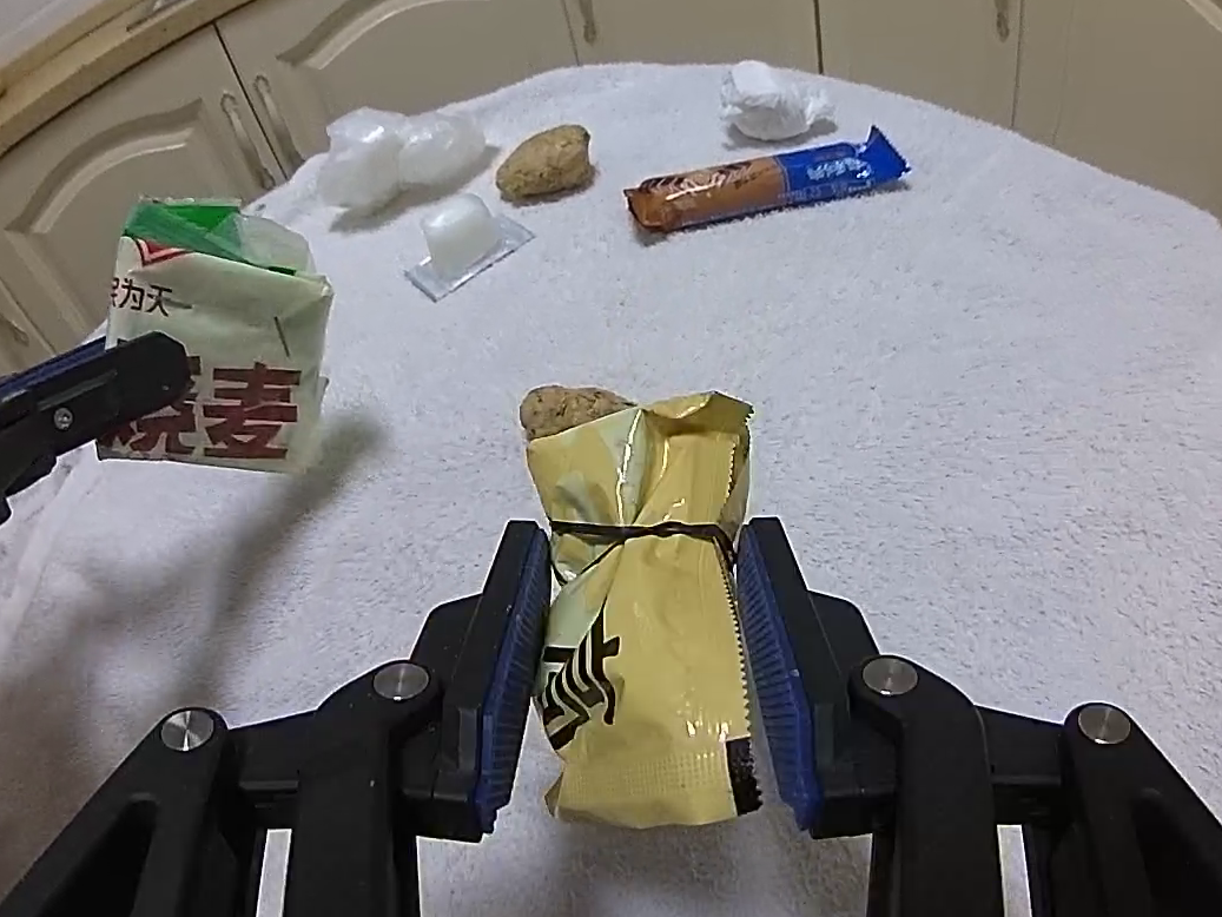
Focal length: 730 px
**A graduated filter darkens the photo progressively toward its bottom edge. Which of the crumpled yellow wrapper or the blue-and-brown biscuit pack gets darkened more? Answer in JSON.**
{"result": "the crumpled yellow wrapper"}

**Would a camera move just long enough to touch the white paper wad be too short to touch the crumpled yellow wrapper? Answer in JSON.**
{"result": "no"}

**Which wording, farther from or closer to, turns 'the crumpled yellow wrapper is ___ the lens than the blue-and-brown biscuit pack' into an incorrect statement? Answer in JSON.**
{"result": "farther from"}

